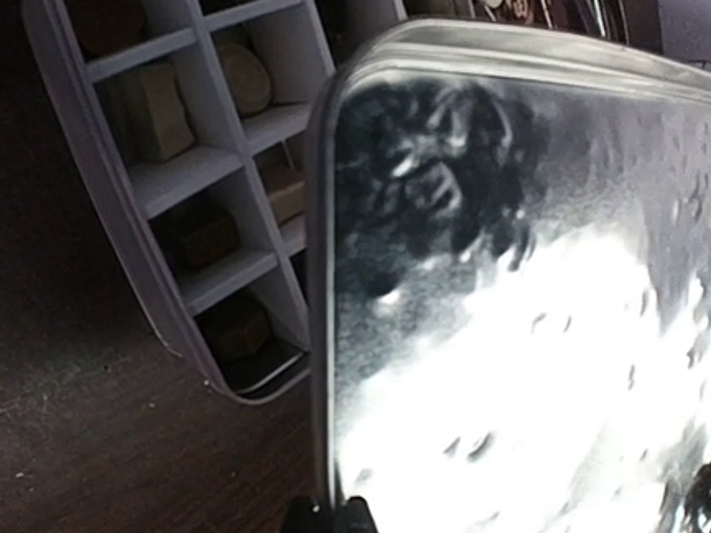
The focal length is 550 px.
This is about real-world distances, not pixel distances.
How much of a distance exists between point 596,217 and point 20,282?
0.198 m

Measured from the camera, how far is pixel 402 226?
0.362 ft

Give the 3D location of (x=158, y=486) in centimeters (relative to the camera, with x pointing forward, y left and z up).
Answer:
(24.5, 9.4, -10.8)

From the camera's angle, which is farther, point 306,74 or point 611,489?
point 306,74

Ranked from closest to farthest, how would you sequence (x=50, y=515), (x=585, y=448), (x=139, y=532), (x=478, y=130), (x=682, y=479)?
1. (x=478, y=130)
2. (x=585, y=448)
3. (x=682, y=479)
4. (x=50, y=515)
5. (x=139, y=532)

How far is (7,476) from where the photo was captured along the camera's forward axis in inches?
7.59

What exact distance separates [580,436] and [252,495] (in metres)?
0.204

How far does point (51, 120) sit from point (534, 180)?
169 millimetres

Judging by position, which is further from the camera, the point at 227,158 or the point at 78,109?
the point at 227,158

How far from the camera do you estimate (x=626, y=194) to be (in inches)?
5.47

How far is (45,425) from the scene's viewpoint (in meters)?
0.202

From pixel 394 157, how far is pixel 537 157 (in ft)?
0.126

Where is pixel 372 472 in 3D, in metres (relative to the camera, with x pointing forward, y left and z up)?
(0.111, -0.004, -0.043)

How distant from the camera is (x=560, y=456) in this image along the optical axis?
138mm

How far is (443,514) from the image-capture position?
122mm

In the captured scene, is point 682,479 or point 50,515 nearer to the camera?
point 682,479

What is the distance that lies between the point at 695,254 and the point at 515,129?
87 mm

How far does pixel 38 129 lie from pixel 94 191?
0.108ft

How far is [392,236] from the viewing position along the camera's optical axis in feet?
0.359

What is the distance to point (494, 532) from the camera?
130 millimetres

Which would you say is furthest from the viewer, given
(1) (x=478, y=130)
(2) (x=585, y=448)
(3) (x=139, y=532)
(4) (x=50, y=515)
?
(3) (x=139, y=532)

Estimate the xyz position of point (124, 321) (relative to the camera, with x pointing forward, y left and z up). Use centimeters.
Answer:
(21.9, 9.7, -2.4)

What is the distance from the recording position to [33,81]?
0.173m
